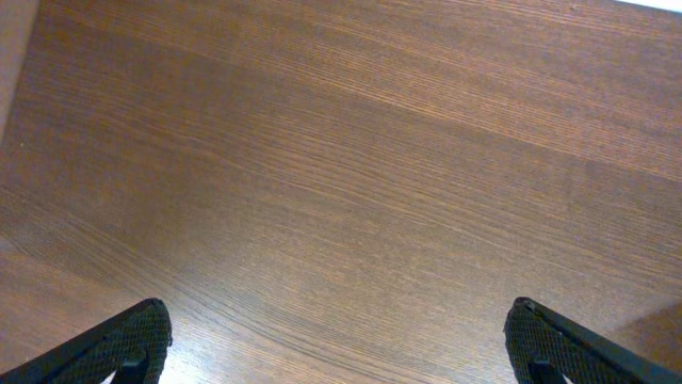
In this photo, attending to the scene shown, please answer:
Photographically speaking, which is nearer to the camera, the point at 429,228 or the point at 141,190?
the point at 429,228

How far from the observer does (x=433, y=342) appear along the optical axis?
0.337 meters

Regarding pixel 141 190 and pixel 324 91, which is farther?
pixel 141 190

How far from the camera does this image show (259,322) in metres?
0.361

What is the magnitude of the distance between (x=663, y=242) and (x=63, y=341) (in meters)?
0.630

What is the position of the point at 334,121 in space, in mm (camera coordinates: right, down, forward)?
(-9, -74, 355)

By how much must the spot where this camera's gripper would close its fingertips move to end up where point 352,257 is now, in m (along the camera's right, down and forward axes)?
(0.010, 0.031, 0.254)

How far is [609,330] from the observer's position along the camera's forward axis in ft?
1.040

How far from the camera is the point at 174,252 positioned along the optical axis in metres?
0.375

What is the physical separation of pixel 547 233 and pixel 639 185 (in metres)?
0.093

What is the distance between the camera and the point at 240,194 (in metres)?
0.366

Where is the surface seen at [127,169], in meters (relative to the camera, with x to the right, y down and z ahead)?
(-0.241, -0.027, 0.384)

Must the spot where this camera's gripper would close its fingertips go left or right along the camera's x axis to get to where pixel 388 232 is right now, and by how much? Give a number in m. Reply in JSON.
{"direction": "right", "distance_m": 0.046}

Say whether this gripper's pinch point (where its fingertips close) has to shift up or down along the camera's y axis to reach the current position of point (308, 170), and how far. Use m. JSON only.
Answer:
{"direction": "up", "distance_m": 0.057}

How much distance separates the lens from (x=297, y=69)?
36.1 cm

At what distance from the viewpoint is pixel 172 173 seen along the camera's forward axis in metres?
0.377

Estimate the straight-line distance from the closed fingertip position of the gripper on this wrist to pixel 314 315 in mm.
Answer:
275

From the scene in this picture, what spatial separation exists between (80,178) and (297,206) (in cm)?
25.8

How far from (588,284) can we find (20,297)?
61.1 centimetres

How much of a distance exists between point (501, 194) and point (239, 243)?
0.269m

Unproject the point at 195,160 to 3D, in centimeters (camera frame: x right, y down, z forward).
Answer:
(-16.0, -3.5, 37.4)

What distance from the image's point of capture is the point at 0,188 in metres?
0.406

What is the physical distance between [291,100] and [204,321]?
253mm

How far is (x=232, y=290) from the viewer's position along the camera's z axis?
0.365 metres

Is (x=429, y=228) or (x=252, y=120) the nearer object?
(x=429, y=228)
